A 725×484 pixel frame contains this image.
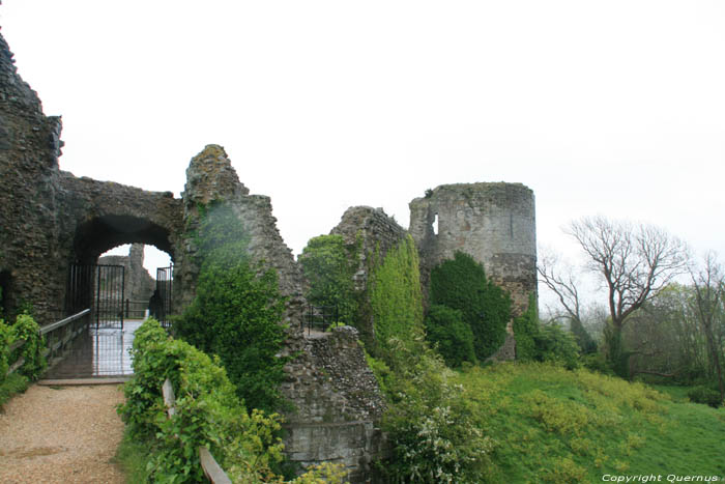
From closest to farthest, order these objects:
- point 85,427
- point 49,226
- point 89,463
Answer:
point 89,463, point 85,427, point 49,226

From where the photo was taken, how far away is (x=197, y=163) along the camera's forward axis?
11.1 m

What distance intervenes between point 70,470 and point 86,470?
0.50 ft

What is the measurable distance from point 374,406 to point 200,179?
5.97 meters

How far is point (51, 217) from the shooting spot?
40.7 ft

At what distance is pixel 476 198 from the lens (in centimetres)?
2347

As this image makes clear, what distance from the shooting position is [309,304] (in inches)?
508

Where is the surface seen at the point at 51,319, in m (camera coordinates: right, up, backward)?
(-7.41, -1.85, -12.59)

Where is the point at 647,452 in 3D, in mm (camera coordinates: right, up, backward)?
(8167, -6018, -15141)

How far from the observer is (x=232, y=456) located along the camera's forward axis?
5398mm

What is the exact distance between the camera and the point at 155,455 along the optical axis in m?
5.64

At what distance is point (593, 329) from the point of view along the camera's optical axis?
51.8m

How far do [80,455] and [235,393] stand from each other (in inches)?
130

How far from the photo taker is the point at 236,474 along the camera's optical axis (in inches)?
201

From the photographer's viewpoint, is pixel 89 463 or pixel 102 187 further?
pixel 102 187

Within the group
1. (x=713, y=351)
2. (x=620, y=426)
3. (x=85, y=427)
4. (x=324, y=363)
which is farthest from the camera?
(x=713, y=351)

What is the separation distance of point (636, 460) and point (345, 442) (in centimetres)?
914

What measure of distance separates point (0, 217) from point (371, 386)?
899 centimetres

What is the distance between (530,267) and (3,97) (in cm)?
2008

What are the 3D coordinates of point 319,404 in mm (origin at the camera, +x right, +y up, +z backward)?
(-808, -3057, -9945)

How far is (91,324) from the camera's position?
18.5 metres

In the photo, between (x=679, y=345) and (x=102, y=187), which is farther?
(x=679, y=345)

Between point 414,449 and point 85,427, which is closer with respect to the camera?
point 85,427
